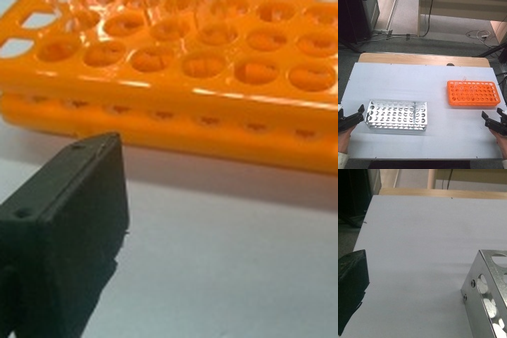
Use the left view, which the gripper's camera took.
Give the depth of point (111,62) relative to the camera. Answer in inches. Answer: about 7.8 inches
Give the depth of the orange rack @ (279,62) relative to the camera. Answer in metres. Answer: about 0.173 metres
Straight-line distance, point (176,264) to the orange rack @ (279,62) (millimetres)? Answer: about 92 millimetres
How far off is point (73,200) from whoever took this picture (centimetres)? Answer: about 8.2 centimetres
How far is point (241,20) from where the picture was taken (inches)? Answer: about 7.7 inches
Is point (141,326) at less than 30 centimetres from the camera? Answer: yes
